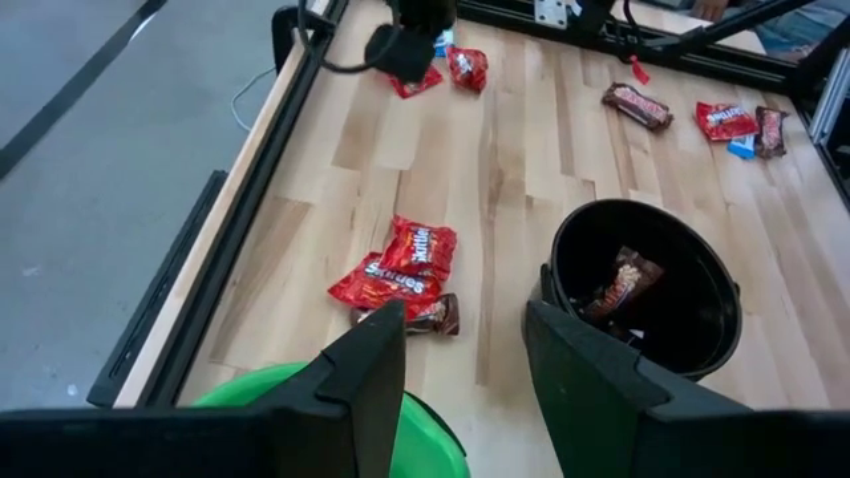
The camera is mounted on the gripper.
### Which side of the image would the red-wrapped candy bar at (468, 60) move toward on its way to the red candy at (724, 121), the left or the right?
Right

### Can you tell me if the red-wrapped candy bar is narrow enough for a gripper that opens to 2.8 in? Write 1 for yes and 0 for no.
1

